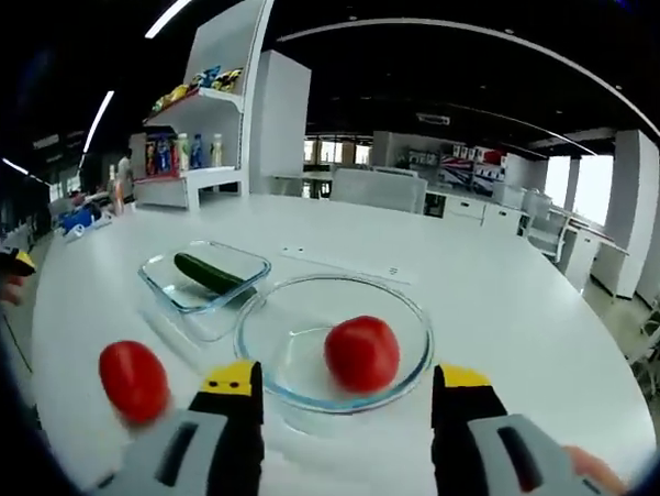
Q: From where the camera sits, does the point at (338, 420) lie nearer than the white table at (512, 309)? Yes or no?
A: Yes.
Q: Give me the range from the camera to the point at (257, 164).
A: Roughly 268.2 cm.
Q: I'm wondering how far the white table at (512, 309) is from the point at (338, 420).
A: Roughly 33.0 cm.
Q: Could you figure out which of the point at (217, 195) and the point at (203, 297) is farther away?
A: The point at (217, 195).
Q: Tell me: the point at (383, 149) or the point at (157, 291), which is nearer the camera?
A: The point at (157, 291).
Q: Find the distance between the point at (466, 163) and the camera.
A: Roughly 609.5 cm.
